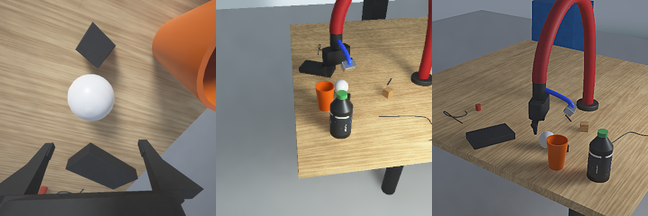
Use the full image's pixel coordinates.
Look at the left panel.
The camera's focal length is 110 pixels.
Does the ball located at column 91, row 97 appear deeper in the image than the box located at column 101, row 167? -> no
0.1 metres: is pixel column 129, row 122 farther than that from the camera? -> yes
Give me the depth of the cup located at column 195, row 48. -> 0.059 metres
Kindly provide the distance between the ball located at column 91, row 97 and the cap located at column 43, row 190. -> 0.382 metres
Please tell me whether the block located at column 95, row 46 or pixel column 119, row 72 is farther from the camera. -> pixel column 119, row 72
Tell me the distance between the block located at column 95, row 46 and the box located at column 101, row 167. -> 0.225 metres
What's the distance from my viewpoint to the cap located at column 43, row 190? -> 0.327 metres
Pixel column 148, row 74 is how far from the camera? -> 0.152 metres
